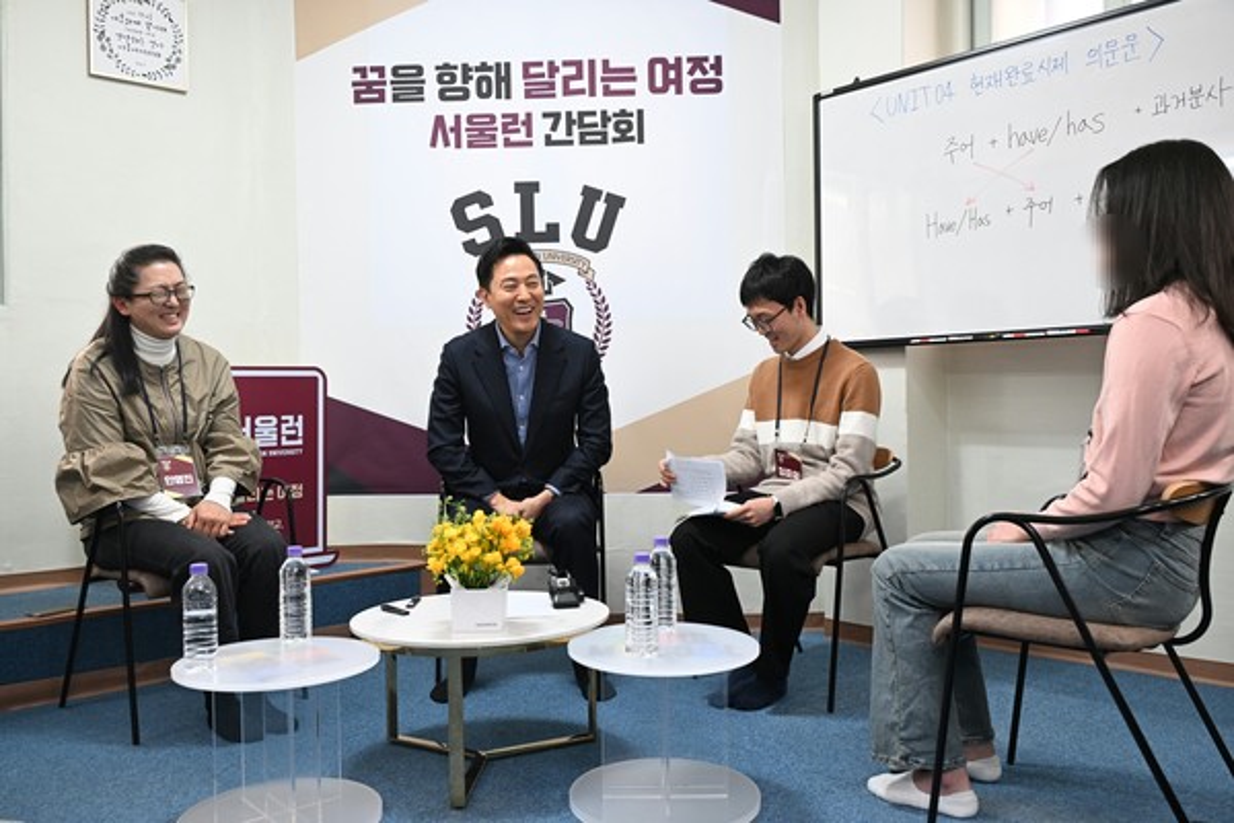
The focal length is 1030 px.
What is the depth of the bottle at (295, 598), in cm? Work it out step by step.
Edges: (294, 545), (294, 640)
Physical size ≈ 20.5 cm
Apparent size = 640 - 545 = 95 px
Distance = focal length × physical size / apparent size = 1030 × 20.5 / 95 = 222.3 cm
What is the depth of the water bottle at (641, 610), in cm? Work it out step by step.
Edges: (641, 552), (641, 655)
Physical size ≈ 21.0 cm
Apparent size = 655 - 552 = 103 px
Distance = focal length × physical size / apparent size = 1030 × 21.0 / 103 = 210.0 cm
